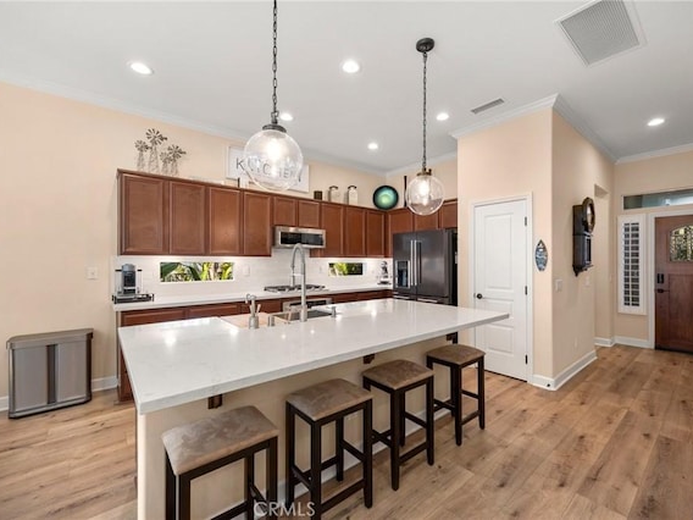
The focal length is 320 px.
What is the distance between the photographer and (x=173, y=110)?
12.0ft

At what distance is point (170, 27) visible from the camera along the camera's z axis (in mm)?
2358

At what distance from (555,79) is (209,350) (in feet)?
11.8

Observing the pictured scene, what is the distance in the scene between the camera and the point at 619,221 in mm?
4905

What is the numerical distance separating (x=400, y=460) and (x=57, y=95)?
445cm

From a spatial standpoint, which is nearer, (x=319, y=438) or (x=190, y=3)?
(x=319, y=438)

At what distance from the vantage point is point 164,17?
2.27m

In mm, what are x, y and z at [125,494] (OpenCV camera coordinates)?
(-1295, 1379, 1912)

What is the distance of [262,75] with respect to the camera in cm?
294

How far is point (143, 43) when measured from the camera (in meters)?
2.53

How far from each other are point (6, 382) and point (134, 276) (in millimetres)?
1339

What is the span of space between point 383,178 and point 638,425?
197 inches

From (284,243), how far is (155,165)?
174 cm

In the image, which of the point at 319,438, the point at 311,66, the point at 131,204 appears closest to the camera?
the point at 319,438

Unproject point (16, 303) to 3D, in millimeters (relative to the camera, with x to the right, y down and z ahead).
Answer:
(-3041, 402, 3049)

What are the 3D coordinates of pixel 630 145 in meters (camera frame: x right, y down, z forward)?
(4.03, -1.61, 4.37)

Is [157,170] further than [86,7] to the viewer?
Yes

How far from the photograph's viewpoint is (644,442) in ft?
7.60

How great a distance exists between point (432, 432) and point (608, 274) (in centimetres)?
452

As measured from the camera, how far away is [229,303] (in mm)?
3724

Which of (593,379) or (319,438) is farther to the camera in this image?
(593,379)

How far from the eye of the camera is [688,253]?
4.34 m

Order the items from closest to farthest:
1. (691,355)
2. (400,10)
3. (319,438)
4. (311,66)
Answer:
(319,438), (400,10), (311,66), (691,355)
